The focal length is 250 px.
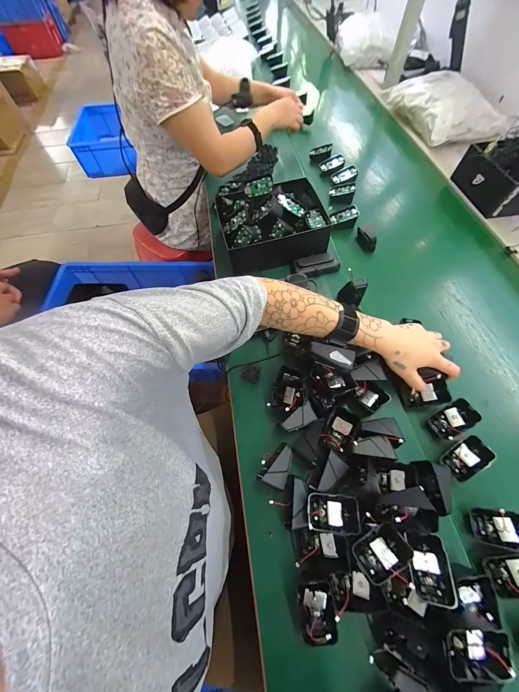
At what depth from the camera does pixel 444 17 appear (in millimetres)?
1059

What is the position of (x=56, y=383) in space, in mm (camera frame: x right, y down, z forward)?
(-129, 24, 161)

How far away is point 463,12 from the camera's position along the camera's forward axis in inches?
32.48

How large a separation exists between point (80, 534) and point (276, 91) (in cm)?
126.5

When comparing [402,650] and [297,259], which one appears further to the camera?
[297,259]

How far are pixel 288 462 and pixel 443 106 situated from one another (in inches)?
44.79

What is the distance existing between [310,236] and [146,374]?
1.529ft

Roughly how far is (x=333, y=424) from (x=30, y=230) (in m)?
2.446

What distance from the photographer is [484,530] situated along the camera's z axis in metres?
0.361

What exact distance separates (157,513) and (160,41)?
84.1 cm

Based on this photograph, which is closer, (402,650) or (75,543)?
(75,543)

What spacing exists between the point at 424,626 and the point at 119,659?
34.6 cm

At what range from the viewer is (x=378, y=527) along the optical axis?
13.18 inches

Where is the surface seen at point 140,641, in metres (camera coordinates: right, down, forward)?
(-0.081, 0.200, 0.172)

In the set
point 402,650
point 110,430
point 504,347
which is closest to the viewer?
point 110,430

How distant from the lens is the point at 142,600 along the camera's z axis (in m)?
0.182

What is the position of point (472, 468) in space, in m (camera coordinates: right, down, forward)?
(0.325, 0.186, 0.386)

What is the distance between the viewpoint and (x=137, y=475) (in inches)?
7.85

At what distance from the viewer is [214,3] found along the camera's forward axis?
1507mm

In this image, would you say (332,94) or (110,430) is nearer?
(110,430)

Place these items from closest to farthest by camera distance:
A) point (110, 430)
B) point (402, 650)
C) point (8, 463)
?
point (8, 463) < point (110, 430) < point (402, 650)

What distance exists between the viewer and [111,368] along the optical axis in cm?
18.8

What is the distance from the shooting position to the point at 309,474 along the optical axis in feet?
1.331
